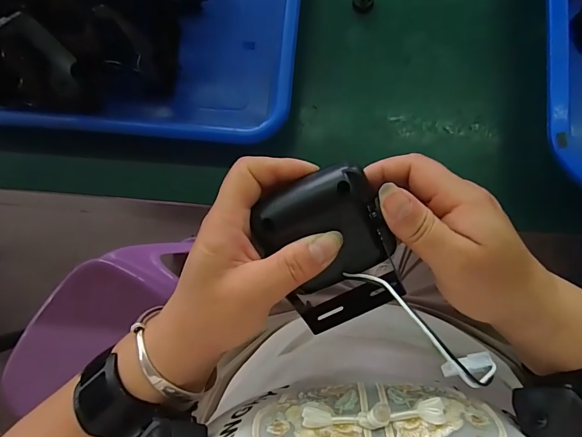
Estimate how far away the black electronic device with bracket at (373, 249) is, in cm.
21.2
